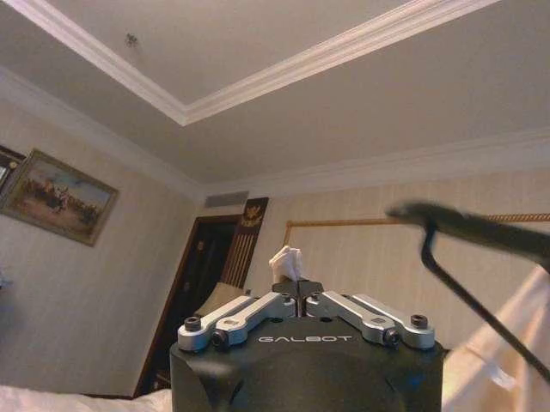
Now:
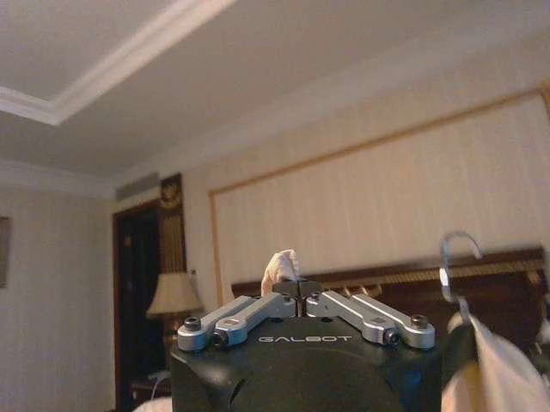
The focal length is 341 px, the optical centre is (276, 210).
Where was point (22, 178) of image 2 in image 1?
[140, 163]
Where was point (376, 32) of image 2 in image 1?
[502, 113]
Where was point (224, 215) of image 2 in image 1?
[295, 247]
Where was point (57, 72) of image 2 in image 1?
[201, 83]
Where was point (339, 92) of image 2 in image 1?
[445, 162]
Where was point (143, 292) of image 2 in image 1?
[197, 296]
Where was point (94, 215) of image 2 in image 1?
[182, 212]
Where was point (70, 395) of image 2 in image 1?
[103, 364]
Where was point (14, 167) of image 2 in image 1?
[138, 153]
